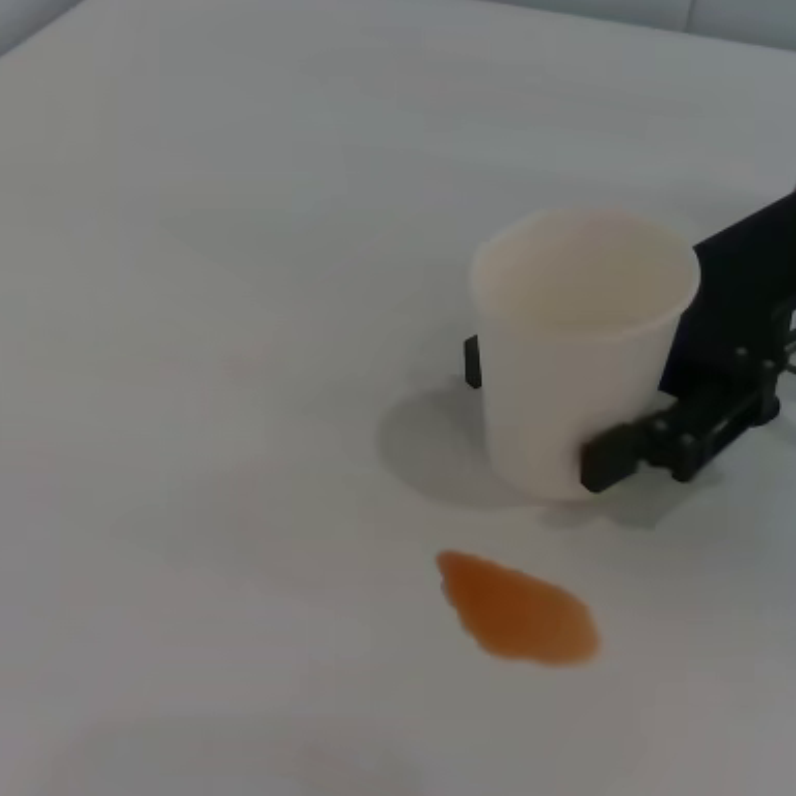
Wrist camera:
Q1. Looking at the cup, how wide is it? Reply in plain English.
A1. Best guess: 6.2 cm.

Q2. Figure out the length of the cup. Reply in plain English.
A2. Somewhere around 9.7 cm.

Q3. How far away does the cup sit from the point where this was shot? Reply in plain English.
A3. It's roughly 38.4 cm from the lens.

